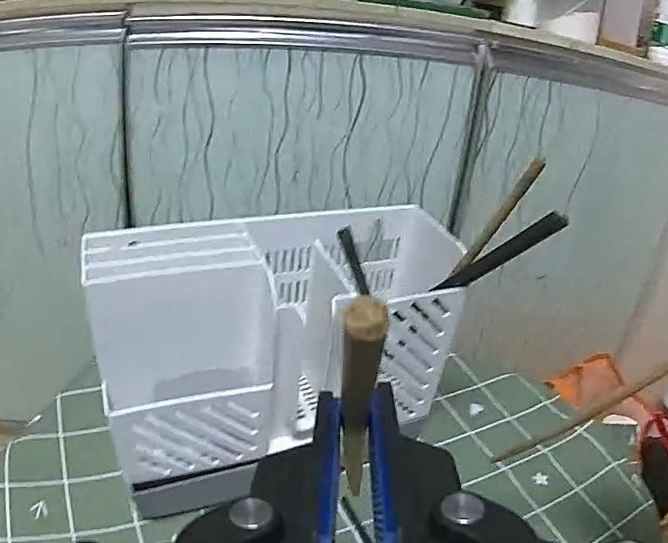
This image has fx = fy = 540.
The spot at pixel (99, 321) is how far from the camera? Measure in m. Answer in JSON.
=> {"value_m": 0.282}
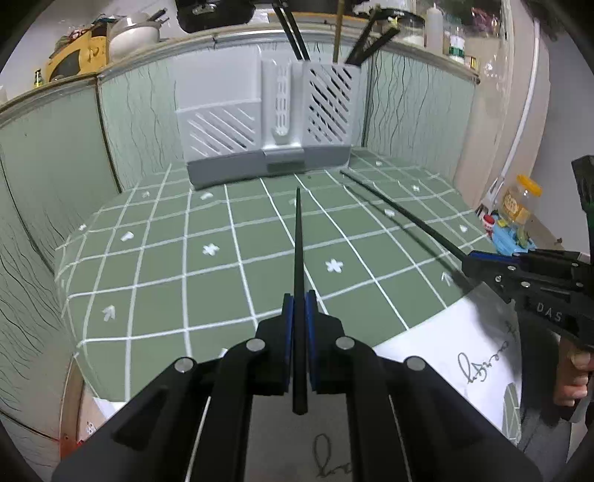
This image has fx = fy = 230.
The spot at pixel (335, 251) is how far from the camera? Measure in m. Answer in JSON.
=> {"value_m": 0.196}
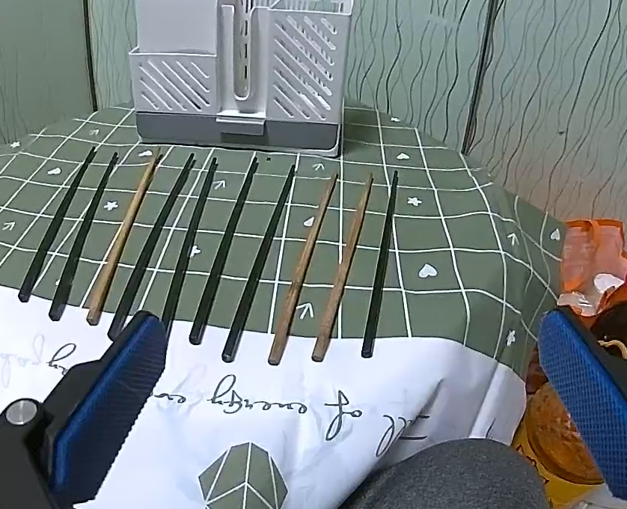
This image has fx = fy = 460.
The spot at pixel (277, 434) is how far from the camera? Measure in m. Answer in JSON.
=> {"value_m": 0.251}
